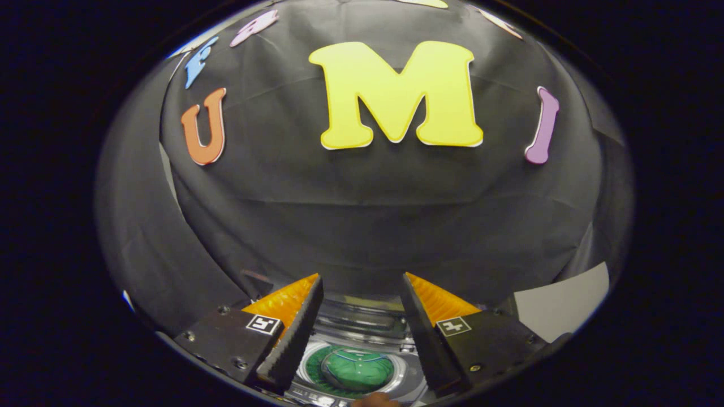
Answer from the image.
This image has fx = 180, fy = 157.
depth reading for pixel <426, 157> (m) = 0.39
3D dist pixel <222, 134> to pixel <516, 190> (m) = 0.95
pixel <222, 134> depth estimate (m) = 0.41
distance camera to pixel <516, 190> (m) = 0.41
